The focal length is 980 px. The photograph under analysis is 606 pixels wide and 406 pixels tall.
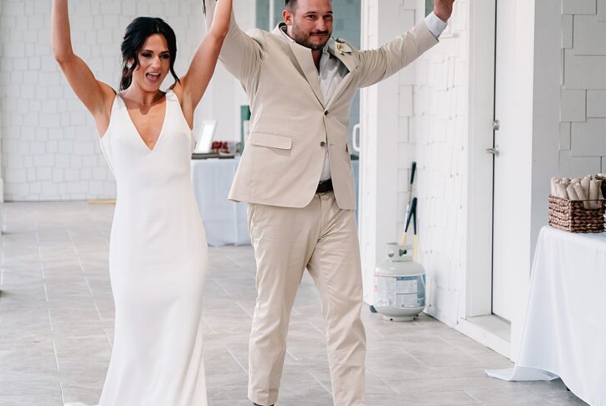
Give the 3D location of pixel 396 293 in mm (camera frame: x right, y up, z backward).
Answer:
(554, -538, -5874)

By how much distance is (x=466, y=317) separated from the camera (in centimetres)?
563

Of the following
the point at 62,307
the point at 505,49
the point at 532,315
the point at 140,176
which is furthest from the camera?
the point at 62,307

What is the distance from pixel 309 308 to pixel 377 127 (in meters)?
1.25

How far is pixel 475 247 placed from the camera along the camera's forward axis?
18.4 feet

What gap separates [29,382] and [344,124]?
1.95 metres

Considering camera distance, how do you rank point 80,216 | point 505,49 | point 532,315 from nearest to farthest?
point 532,315 < point 505,49 < point 80,216

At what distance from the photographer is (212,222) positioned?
31.0 ft

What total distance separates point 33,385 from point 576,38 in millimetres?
3016

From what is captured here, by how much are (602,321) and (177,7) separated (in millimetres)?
10936

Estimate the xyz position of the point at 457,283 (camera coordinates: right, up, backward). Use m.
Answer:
(0.89, -0.47, -5.74)

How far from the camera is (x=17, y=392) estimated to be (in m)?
4.31

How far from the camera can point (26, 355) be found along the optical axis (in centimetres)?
503

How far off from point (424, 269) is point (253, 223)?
8.59ft

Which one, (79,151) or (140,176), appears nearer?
(140,176)

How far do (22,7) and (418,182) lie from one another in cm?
882

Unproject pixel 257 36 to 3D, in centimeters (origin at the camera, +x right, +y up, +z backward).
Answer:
(-17, 62, -364)

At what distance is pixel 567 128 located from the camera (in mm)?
4769

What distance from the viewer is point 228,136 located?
12.8 m

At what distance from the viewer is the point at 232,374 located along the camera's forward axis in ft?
15.4

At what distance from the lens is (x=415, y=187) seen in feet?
20.9

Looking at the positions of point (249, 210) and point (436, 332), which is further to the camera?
point (436, 332)

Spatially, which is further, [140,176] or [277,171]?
[277,171]
